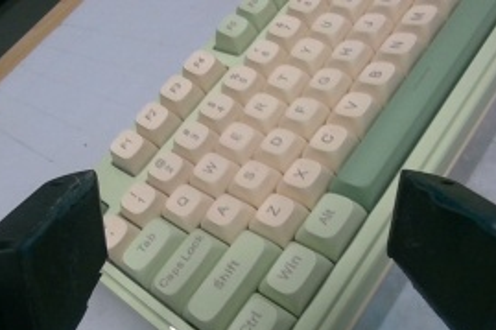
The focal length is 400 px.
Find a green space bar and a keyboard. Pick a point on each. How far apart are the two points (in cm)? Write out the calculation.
Green space bar: pixel (369, 170), depth ≈ 14.8 cm
Keyboard: pixel (334, 93), depth ≈ 17.3 cm
Difference across the image ≈ 3.7 cm
Depth difference = 17.3 - 14.8 = 2.5 cm
Distance = √(difference across the image² + depth difference²) = √(3.7² + 2.5²) = 4.5 cm
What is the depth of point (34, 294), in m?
0.073
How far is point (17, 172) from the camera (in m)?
0.282
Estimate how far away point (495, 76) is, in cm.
16.2
